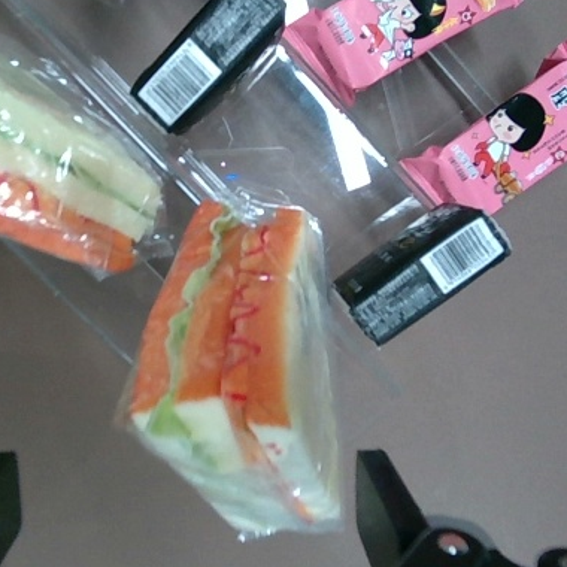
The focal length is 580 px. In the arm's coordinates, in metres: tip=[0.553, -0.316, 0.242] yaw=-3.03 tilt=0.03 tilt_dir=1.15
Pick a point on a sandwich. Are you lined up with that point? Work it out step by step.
Sandwich: pixel (230, 364)
Spot straight below the gripper: (192, 456)
Error right in the picture ~ 0.011 m
Error up in the picture ~ 0.024 m
Picture right, in the arm's axes = (cos(yaw), sin(yaw)) = (cos(-3.03), sin(-3.03)) = (-0.994, -0.111)
Picture up, in the arm's axes = (-sin(yaw), cos(yaw)) = (0.111, -0.994)
Move = error right * picture right + error up * picture up = 0.011 * (-0.994, -0.111) + 0.024 * (0.111, -0.994) = (-0.008, -0.025) m
Goal = tip + move = (0.553, -0.316) + (-0.008, -0.025) = (0.545, -0.341) m
Distance to move = sqrt((-0.008)**2 + (-0.025)**2) = 0.026 m
Lined up (within 0.02 m)? 0.026 >= 0.02, so no
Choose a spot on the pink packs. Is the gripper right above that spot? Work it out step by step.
Pink packs: pixel (423, 12)
Spot straight below the gripper: (192, 456)
Error right in the picture ~ 0.113 m
Error up in the picture ~ 0.158 m
Picture right, in the arm's axes = (cos(yaw), sin(yaw)) = (cos(-3.03), sin(-3.03)) = (-0.994, -0.111)
Picture up, in the arm's axes = (-sin(yaw), cos(yaw)) = (0.111, -0.994)
Move = error right * picture right + error up * picture up = 0.113 * (-0.994, -0.111) + 0.158 * (0.111, -0.994) = (-0.095, -0.170) m
Goal = tip + move = (0.553, -0.316) + (-0.095, -0.170) = (0.458, -0.486) m
Distance to move = sqrt((-0.095)**2 + (-0.170)**2) = 0.195 m
Lined up (within 0.02 m)? 0.195 >= 0.02, so no
